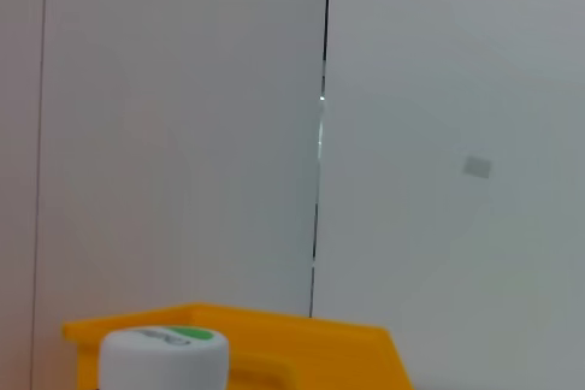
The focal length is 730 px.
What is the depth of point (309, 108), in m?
0.862
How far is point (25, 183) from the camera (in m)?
0.520
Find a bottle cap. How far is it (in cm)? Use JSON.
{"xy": [160, 372], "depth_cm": 17.4}
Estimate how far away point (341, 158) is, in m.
0.877
